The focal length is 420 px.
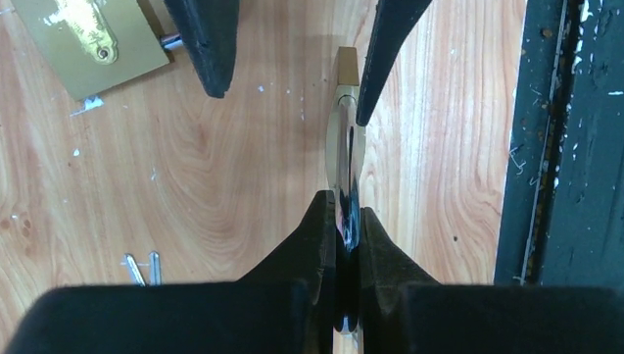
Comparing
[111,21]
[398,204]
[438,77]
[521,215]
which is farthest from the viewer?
[521,215]

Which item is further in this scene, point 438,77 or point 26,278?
point 26,278

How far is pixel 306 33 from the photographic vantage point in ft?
0.695

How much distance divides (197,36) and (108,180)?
0.493 feet

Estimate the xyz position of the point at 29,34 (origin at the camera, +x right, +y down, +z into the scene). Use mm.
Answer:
(-135, -69, 213)

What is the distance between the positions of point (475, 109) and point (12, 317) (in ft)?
0.949

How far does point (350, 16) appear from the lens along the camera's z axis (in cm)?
20.9

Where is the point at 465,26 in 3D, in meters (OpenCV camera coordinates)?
(0.080, -0.078, 0.210)

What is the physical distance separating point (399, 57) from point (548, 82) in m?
0.091

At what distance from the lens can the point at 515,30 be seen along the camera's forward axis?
0.208 meters

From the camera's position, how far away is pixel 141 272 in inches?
10.01

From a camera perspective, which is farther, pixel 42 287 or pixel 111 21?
pixel 42 287

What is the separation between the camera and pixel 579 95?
0.727 ft

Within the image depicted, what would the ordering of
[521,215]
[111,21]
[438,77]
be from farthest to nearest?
[521,215]
[438,77]
[111,21]

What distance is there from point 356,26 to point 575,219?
176 millimetres

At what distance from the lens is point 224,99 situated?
223mm

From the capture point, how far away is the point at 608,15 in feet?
0.682

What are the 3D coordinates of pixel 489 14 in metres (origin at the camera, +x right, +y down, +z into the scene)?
(0.092, -0.084, 0.208)

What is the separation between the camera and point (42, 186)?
9.36 inches

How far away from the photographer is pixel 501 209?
0.242m

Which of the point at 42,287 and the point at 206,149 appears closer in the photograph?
the point at 206,149

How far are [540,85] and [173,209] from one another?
21.9 cm
